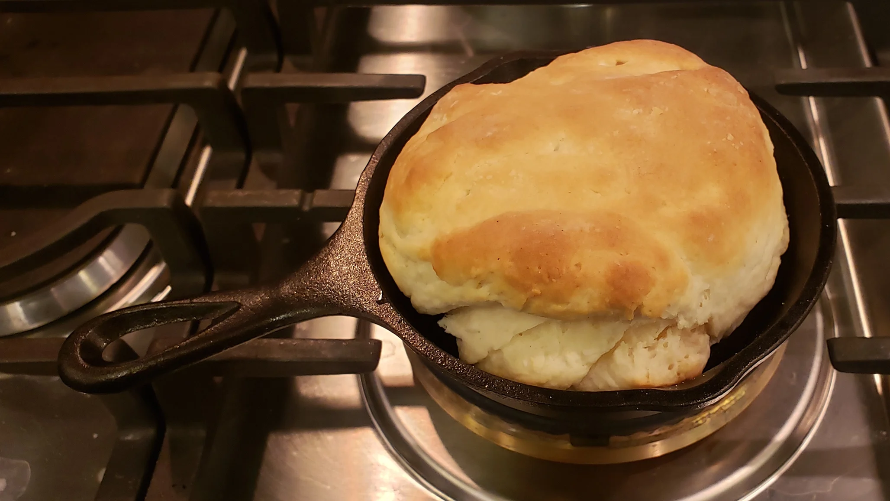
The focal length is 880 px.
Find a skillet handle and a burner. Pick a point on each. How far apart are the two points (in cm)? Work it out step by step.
Skillet handle: at (230, 318), depth ≈ 30.5 cm
Burner: at (616, 446), depth ≈ 33.8 cm
Difference in the image plane ≈ 14.9 cm
Depth difference = 33.8 − 30.5 = 3.3 cm
Straight-line distance = √(difference in the image plane² + depth difference²) = √(14.9² + 3.3²) = 15.3 cm
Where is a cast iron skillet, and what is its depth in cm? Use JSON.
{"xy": [390, 308], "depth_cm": 30.8}
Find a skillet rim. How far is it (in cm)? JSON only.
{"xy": [611, 397], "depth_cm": 27.6}
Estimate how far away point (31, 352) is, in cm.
32.3
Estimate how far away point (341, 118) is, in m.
0.466
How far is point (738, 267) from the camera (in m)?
0.292
